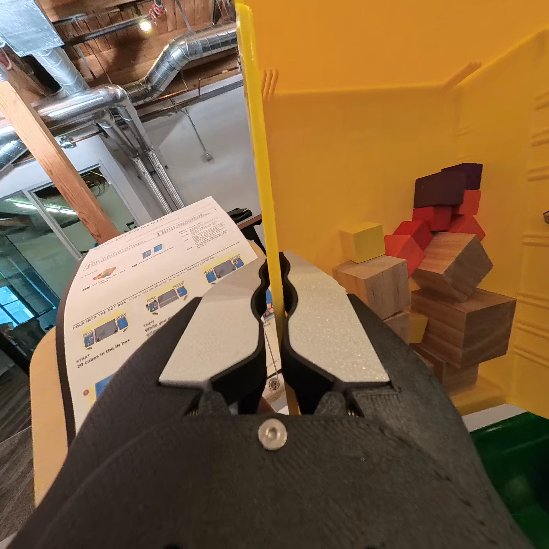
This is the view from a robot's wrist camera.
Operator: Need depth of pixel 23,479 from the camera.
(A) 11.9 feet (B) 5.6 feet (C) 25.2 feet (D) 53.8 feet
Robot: B
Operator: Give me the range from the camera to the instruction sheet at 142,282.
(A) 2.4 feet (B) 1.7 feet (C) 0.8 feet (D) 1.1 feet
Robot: D
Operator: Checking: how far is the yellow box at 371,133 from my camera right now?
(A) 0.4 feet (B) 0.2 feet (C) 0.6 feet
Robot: C
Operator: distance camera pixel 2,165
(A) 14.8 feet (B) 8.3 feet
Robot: B
